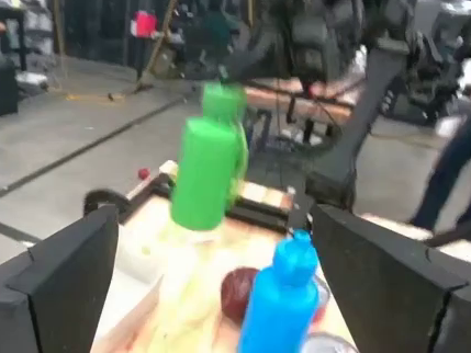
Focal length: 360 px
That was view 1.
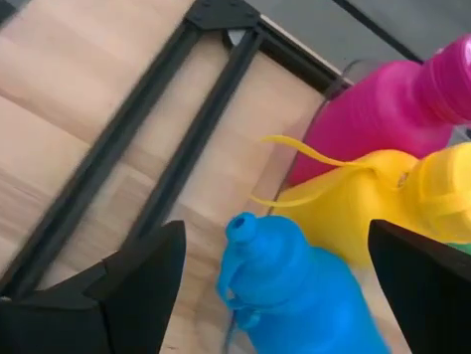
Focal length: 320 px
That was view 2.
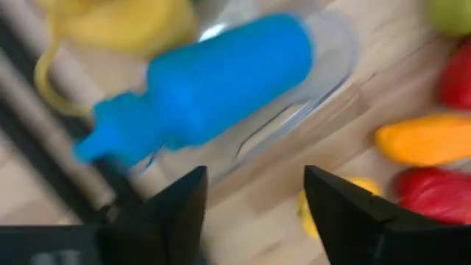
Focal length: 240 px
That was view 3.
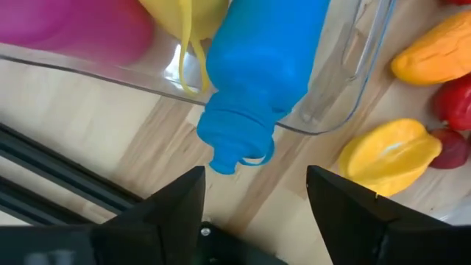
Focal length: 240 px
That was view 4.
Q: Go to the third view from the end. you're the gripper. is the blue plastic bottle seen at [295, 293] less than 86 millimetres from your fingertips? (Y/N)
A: Y
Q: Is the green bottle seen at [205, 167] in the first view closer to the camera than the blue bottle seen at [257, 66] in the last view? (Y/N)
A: N
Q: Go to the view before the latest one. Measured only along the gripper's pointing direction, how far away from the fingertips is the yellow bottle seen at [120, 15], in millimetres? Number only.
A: 41
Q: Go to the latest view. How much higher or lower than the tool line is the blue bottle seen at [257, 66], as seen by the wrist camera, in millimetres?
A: up 45
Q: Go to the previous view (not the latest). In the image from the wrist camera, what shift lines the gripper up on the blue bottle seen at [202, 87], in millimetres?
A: left 32, up 32
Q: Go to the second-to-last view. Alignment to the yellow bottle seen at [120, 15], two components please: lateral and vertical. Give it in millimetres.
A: left 71, up 72
